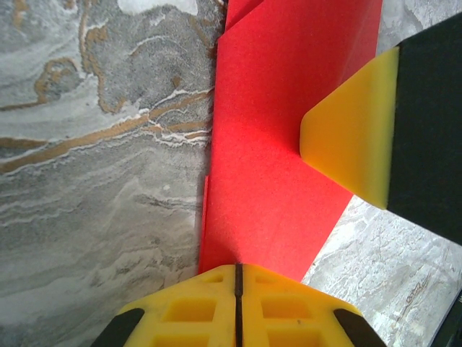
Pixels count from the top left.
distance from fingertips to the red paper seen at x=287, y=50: 80 mm
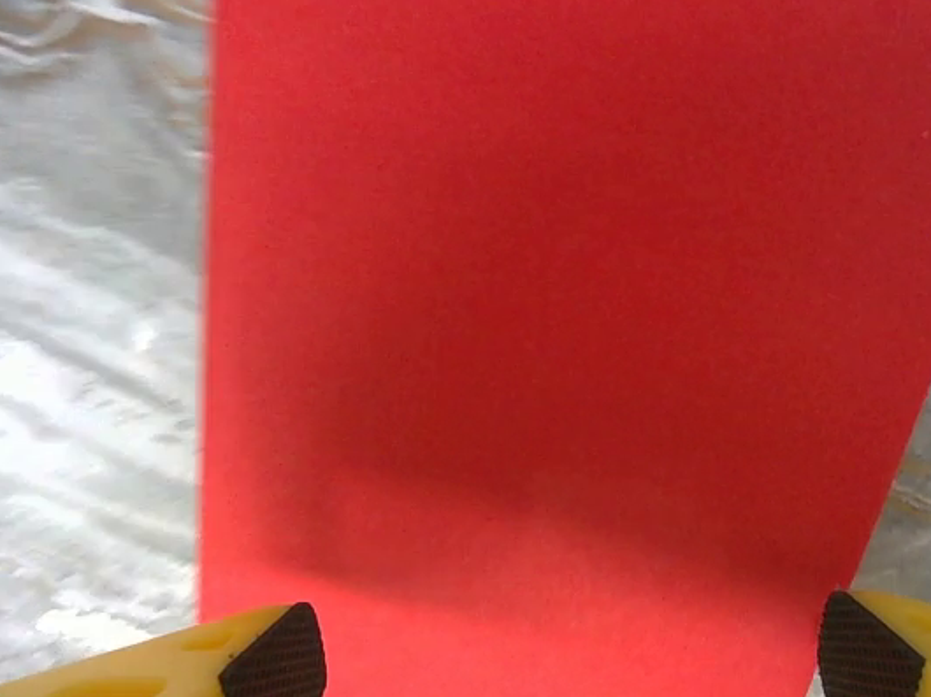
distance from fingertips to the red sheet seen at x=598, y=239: 52 mm
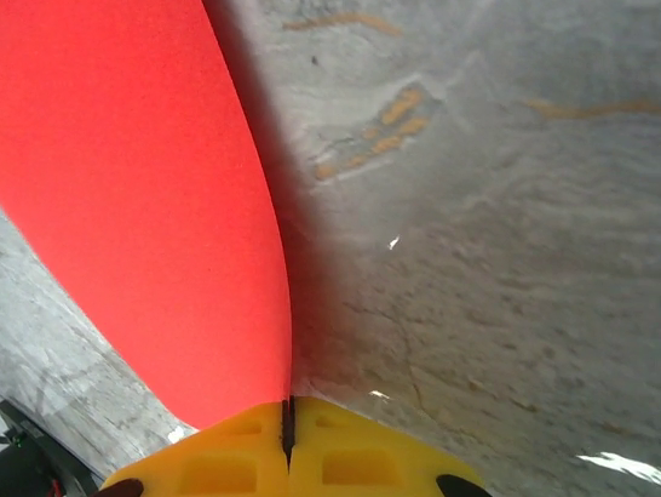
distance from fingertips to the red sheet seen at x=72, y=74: 90 mm
